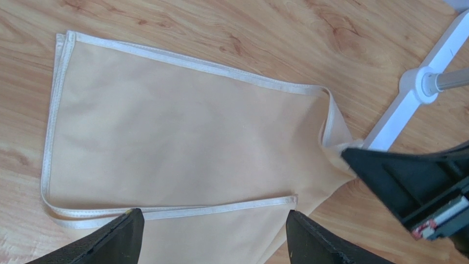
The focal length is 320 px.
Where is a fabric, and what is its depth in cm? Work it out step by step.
Pixel: (199, 142)
Edge pixels: (59, 35), (282, 243)
Span in the image = √((282 − 59)² + (243 − 35)²) = 305 px
Real span ≈ 34.6 cm
Distance from the camera = focal length × real span ÷ span in the image = 320 × 34.6 ÷ 305 = 36.3 cm
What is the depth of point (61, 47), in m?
0.316
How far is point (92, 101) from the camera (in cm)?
32.7
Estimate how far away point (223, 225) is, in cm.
38.1
